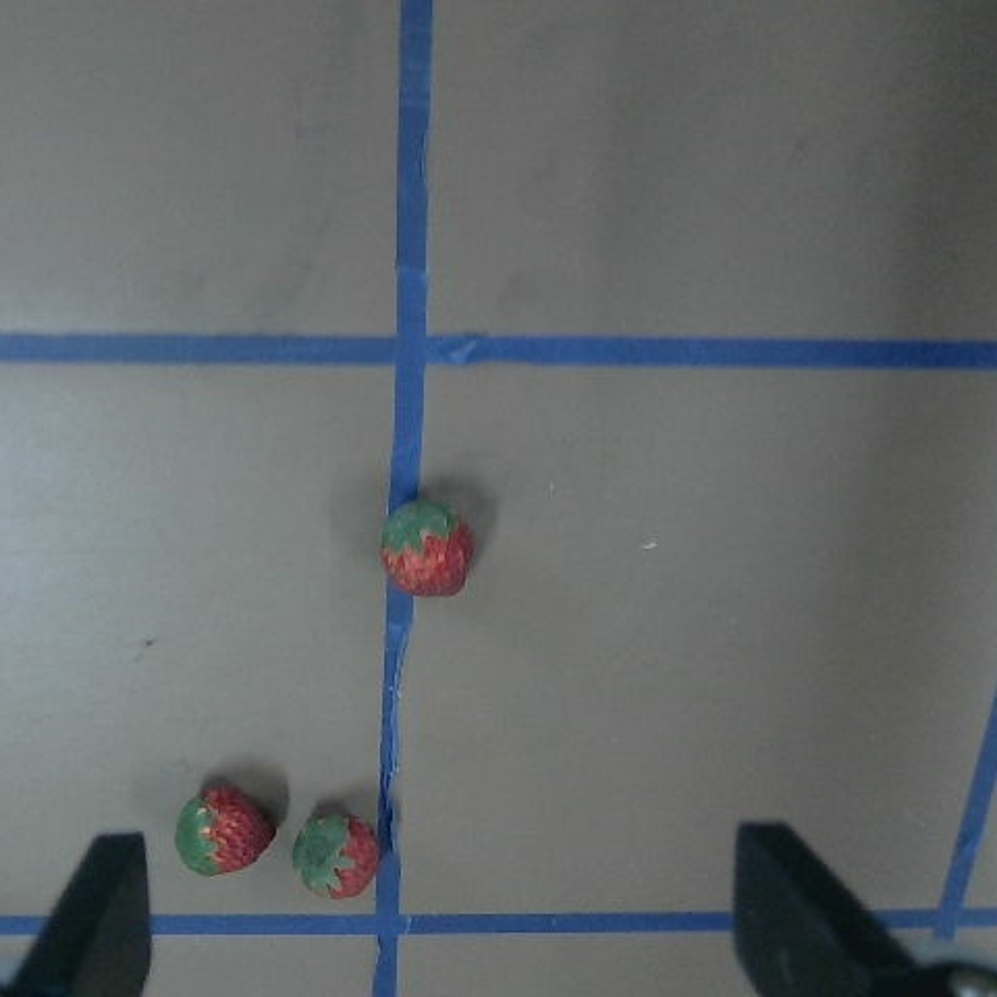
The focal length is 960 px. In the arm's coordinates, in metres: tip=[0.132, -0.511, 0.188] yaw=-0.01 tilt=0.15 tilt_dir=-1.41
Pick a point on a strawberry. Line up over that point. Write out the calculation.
Strawberry: at (426, 539)
Going straight down, the gripper lands at: (389, 548)
Error right in the picture ≈ 0.012 m
Error up in the picture ≈ 0.004 m
Picture right, in the arm's axes = (cos(yaw), sin(yaw)) = (cos(-0.01), sin(-0.01)) = (1.000, -0.010)
Picture up, in the arm's axes = (-sin(yaw), cos(yaw)) = (0.010, 1.000)
Move = error right × picture right + error up × picture up = 0.012 × (1.000, -0.010) + 0.004 × (0.010, 1.000) = (0.012, 0.004) m
Target = tip + move = (0.132, -0.511) + (0.012, 0.004) = (0.144, -0.507) m
Length of the move = √(0.012² + 0.004²) = 0.013 m
Lined up before the move (within 0.02 m)? 0.013 < 0.02, so yes
